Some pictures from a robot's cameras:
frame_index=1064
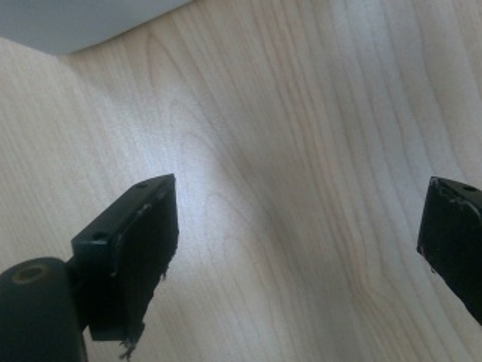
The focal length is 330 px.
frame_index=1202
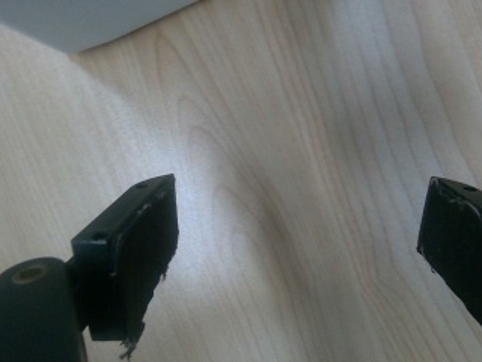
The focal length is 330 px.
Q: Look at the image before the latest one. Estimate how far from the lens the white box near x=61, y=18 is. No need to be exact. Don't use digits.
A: Twelve centimetres
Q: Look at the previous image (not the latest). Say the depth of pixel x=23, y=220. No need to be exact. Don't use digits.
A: Sixteen centimetres
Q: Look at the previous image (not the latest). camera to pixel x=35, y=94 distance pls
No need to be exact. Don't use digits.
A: Sixteen centimetres
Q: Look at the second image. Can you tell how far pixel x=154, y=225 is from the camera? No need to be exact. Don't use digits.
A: Eight centimetres
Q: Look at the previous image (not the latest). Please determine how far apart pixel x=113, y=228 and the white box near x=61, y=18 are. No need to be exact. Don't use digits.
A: Nine centimetres
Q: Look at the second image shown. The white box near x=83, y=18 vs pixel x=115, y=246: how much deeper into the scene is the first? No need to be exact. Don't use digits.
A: Six centimetres
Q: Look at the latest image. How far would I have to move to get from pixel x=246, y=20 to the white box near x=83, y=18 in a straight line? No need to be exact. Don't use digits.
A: Seven centimetres
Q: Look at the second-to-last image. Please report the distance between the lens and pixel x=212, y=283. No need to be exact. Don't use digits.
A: Sixteen centimetres
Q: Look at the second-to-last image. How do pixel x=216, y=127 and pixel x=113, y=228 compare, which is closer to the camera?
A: Pixel x=113, y=228
